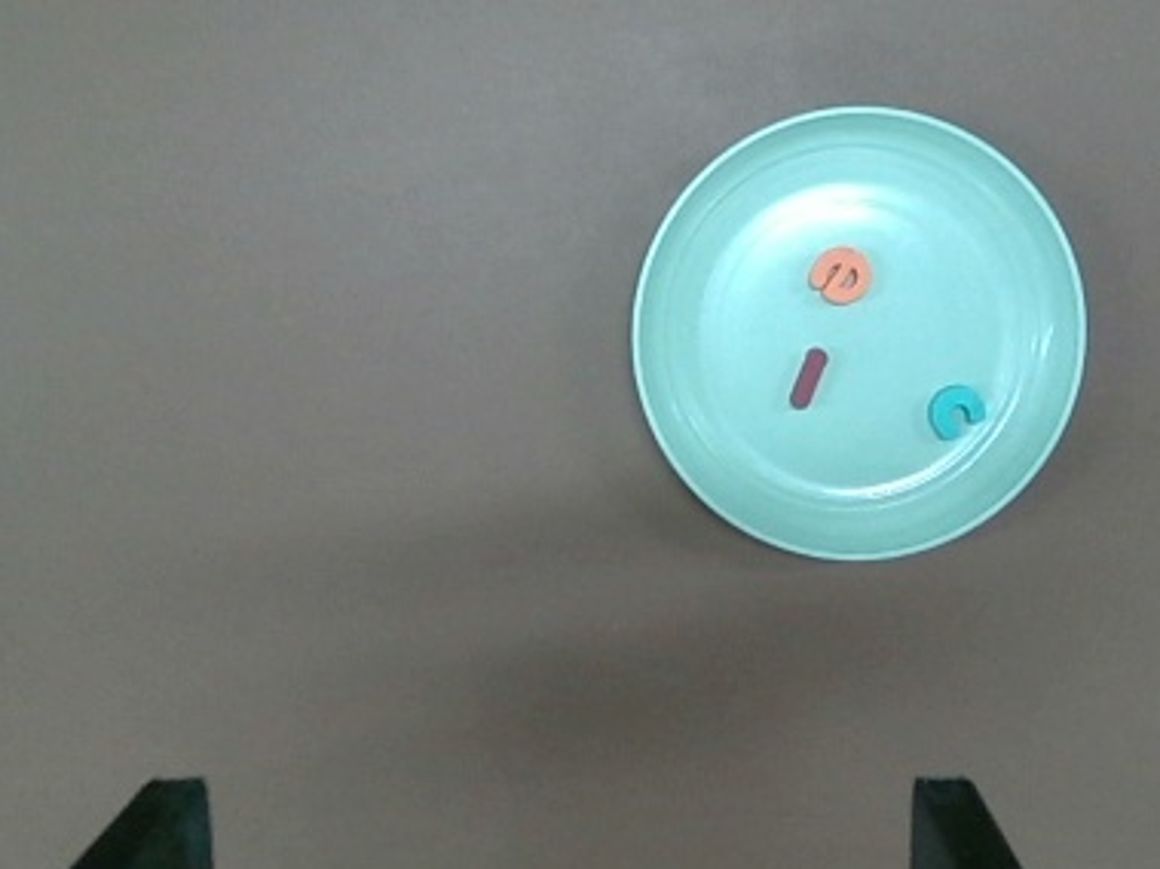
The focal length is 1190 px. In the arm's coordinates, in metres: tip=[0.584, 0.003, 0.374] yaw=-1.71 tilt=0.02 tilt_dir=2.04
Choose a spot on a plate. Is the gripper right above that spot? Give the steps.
Plate: at (941, 390)
Spot straight below the gripper: (635, 407)
Error right in the picture ≈ 0.138 m
Error up in the picture ≈ 0.007 m
Picture right, in the arm's axes = (cos(yaw), sin(yaw)) = (cos(-1.71), sin(-1.71)) = (-0.139, -0.990)
Picture up, in the arm's axes = (-sin(yaw), cos(yaw)) = (0.990, -0.139)
Move = error right × picture right + error up × picture up = 0.138 × (-0.139, -0.990) + 0.007 × (0.990, -0.139) = (-0.012, -0.138) m
New position = tip + move = (0.584, 0.003) + (-0.012, -0.138) = (0.572, -0.135) m
Distance to move = √((-0.012)² + (-0.138)²) = 0.139 m
Lined up (within 0.02 m)? 0.139 ≥ 0.02, so no
